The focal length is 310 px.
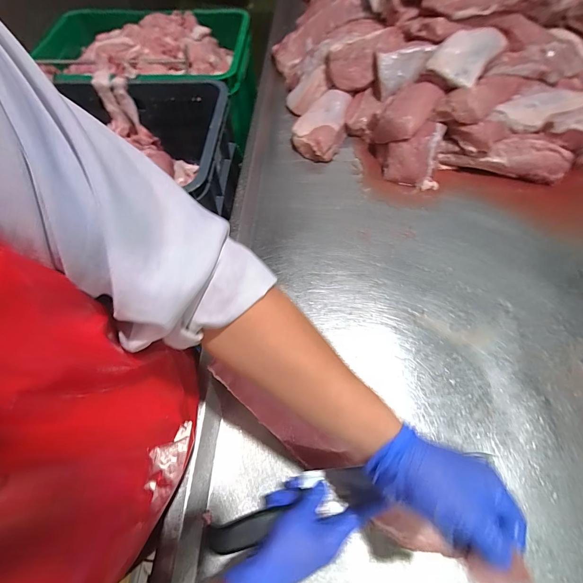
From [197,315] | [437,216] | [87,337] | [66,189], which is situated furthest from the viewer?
[437,216]

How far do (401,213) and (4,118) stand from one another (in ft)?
2.343

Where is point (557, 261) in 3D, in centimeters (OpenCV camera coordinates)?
(56.0, -6.3, 65.6)

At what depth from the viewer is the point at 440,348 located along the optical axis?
0.555 meters

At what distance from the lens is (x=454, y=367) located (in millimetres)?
537

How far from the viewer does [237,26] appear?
2.797 ft

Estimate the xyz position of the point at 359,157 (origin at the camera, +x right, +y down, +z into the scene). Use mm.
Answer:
(186, -367, 855)

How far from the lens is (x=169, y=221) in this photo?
0.242 meters

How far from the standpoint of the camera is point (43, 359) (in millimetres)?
190

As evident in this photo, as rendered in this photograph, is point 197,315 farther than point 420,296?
No

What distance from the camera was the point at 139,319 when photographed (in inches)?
9.07

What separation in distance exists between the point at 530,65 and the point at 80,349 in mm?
1135

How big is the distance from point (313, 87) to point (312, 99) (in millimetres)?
40

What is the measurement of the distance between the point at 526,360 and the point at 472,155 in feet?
1.651

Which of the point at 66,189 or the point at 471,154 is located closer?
the point at 66,189

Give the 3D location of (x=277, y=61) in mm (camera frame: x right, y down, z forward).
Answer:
(-47, -769, 1042)

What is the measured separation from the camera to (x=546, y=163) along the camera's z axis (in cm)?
74.5

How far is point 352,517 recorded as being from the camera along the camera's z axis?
352 mm

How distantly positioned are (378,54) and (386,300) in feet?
2.235

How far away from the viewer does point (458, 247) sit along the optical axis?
67.2 cm

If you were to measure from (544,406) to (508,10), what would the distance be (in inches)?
38.55

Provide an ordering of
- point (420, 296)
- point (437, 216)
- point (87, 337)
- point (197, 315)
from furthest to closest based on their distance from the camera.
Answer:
point (437, 216), point (420, 296), point (197, 315), point (87, 337)

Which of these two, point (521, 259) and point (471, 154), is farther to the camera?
point (471, 154)
